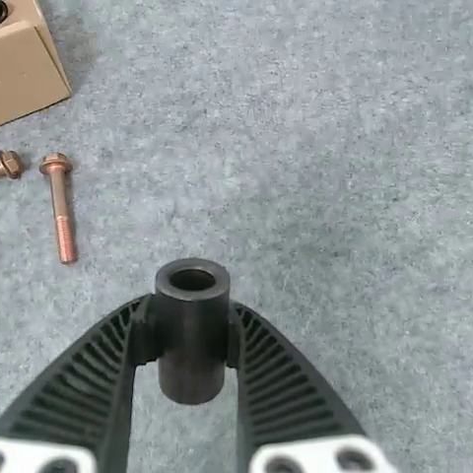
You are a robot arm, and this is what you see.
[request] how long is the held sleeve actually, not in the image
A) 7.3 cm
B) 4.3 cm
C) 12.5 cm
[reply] B
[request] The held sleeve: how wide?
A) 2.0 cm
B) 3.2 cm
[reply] A
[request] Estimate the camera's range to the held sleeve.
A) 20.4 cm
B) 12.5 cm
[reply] B
